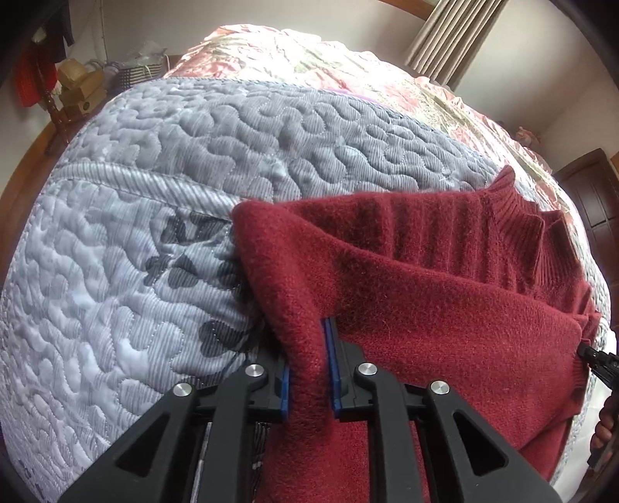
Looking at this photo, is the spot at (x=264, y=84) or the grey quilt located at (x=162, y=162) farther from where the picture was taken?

The spot at (x=264, y=84)

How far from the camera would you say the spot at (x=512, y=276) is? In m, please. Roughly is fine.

~0.14 m

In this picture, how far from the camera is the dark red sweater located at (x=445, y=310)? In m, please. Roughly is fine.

~0.12 m

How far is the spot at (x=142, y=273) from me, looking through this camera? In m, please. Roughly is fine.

~0.11 m

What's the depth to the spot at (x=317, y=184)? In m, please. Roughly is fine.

~0.14 m

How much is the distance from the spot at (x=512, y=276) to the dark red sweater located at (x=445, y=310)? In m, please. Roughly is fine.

~0.09 m

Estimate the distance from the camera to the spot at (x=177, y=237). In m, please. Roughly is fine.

~0.12 m

